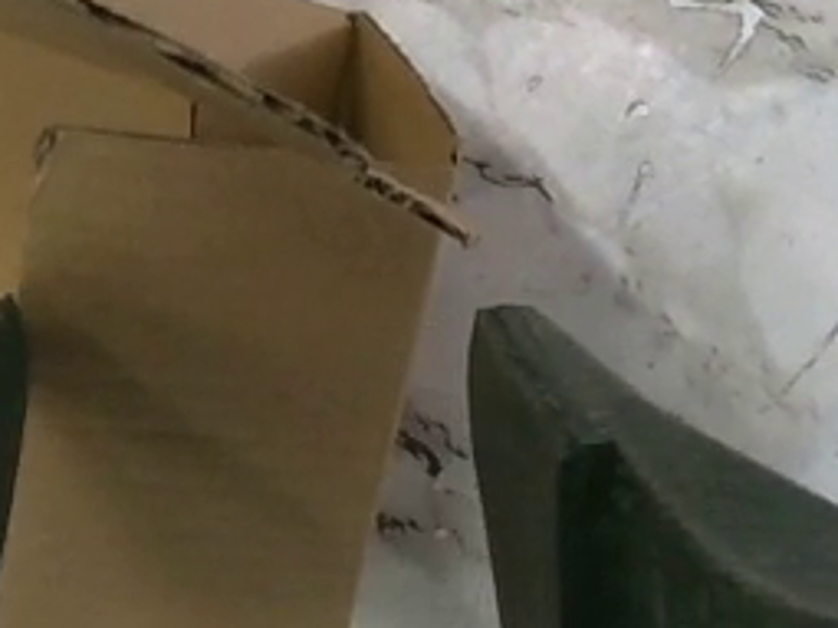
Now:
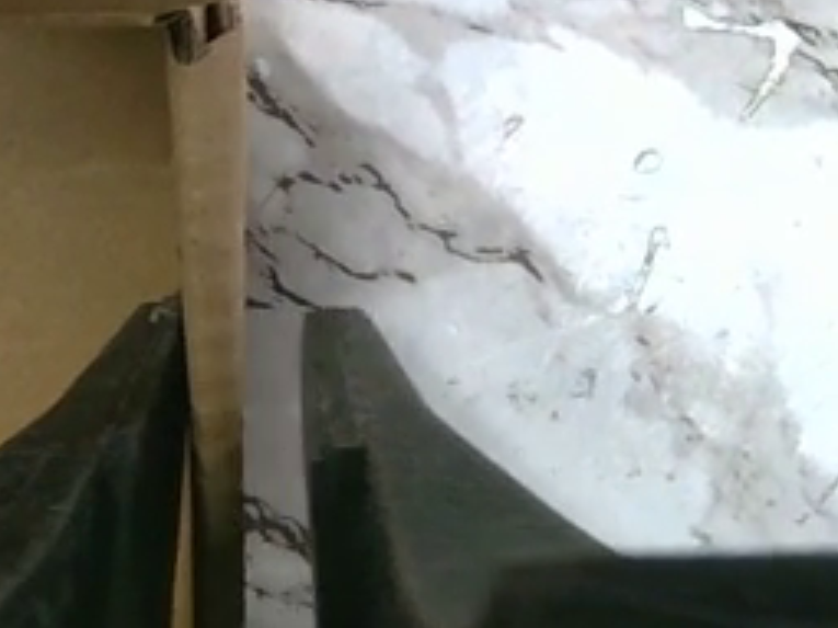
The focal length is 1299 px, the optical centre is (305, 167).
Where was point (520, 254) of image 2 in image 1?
[536, 181]
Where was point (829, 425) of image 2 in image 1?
[788, 329]
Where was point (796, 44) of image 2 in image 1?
[761, 17]
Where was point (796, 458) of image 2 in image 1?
[759, 356]
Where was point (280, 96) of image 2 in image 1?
hidden
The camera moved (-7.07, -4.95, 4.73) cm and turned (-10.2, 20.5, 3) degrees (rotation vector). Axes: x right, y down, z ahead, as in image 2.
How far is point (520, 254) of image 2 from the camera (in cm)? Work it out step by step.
Same point in image 1: (536, 181)
Lens distortion: small
Corrected for the turn = (536, 181) rotated by (10.2, -20.5, -3) degrees = (59, -55)
Shift in x = 59 - 520 = -461 px
Pixels from centre = 59 - 305 = -246 px
Depth = (focal length * move right - pixels from centre * move ahead) / shift = (1299 * (-7.07) - (-246) * 4.73) / (-461) = (-9183.93 - (-1163.58)) / (-461) = -8020.35 / (-461) = 17.4 cm
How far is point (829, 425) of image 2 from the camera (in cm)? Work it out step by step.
Same point in image 1: (788, 329)
Lens distortion: small
Corrected for the turn = (788, 329) rotated by (10.2, -20.5, -3) degrees = (302, 80)
Shift in x = 302 - 829 = -527 px
Pixels from centre = 302 - 305 = -3 px
Depth = (focal length * move right - pixels from centre * move ahead) / shift = (1299 * (-7.07) - (-3) * 4.73) / (-527) = (-9183.93 - (-14.19)) / (-527) = -9169.74 / (-527) = 17.4 cm
